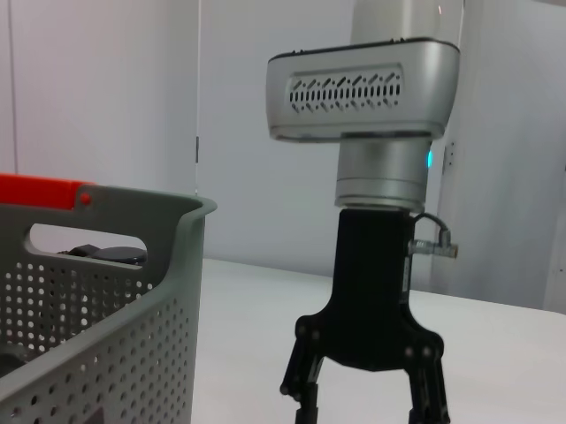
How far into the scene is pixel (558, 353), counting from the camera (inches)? 24.4 in
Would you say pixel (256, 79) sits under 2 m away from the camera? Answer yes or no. yes
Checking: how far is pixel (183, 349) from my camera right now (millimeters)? 355 mm
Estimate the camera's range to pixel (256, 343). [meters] 0.599 m
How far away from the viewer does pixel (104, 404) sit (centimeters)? 26.6 cm
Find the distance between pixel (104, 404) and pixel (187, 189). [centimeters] 62.9 cm
